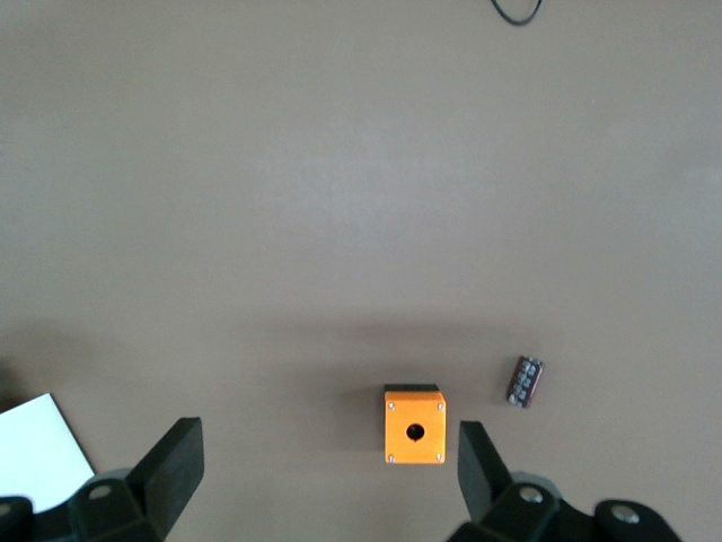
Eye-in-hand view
distance from the orange cube seen at (414, 426) to the spot at pixel (578, 139) is roughly 41.9cm
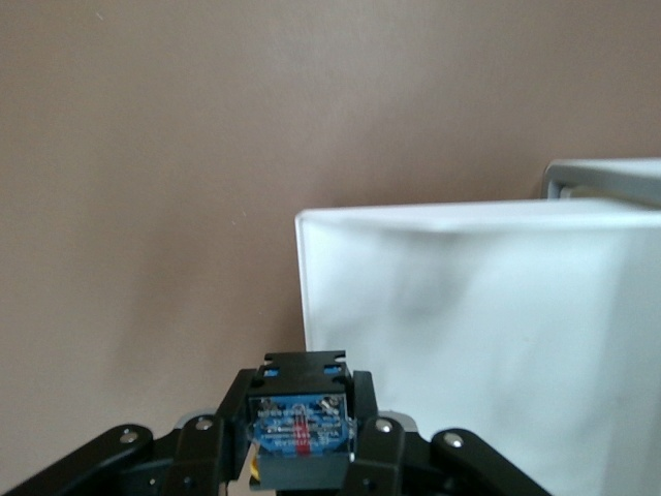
distance from the blue label seen at (301, 426) to the spot at pixel (195, 475) is roughly 4.4cm
